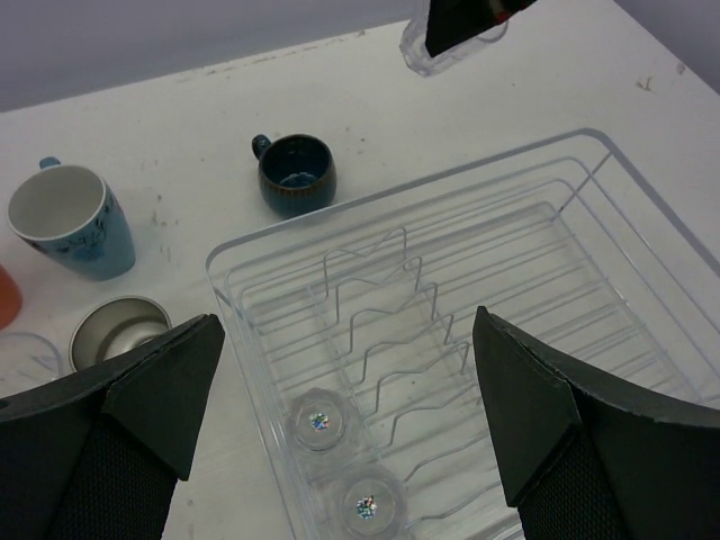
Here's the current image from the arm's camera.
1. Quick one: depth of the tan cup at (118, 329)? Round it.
38 centimetres
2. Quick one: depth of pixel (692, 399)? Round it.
43 centimetres
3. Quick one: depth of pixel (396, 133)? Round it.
57 centimetres
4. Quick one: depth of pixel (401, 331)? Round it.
44 centimetres
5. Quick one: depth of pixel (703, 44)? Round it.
68 centimetres
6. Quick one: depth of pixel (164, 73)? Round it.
62 centimetres
